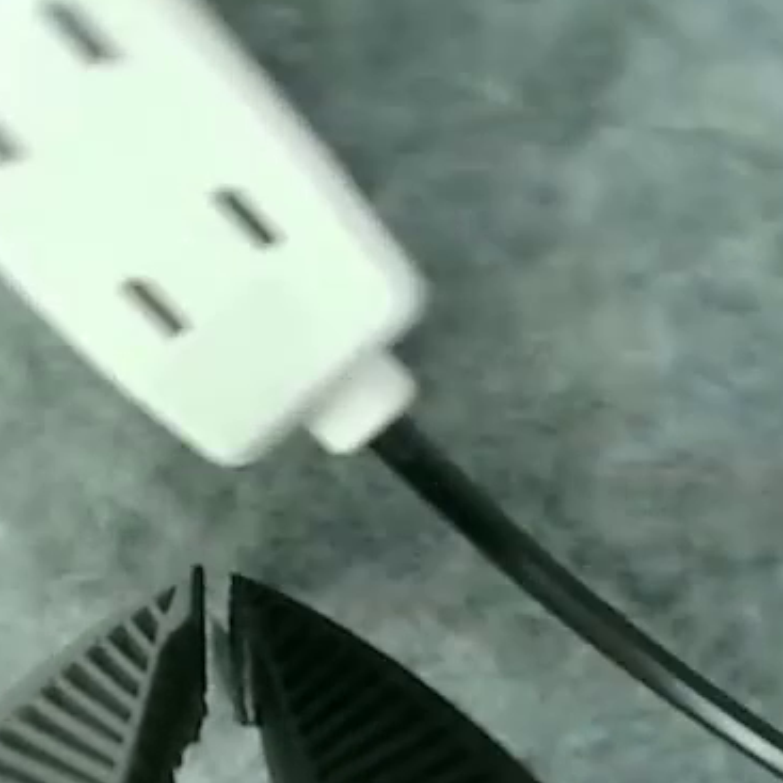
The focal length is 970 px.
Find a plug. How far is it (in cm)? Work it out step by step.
Position in the image: (77, 116)
Endpoints: (55, 327), (283, 99)
Size in the image = √((283 − 55)² + (327 − 99)²) = 322 px
Actual size ≈ 2.8 cm
Distance from the camera = focal length × actual size ÷ size in the image = 970 × 2.8 ÷ 322 = 8.4 cm
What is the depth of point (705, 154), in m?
0.096
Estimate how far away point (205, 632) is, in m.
0.114
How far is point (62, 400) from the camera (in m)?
0.107
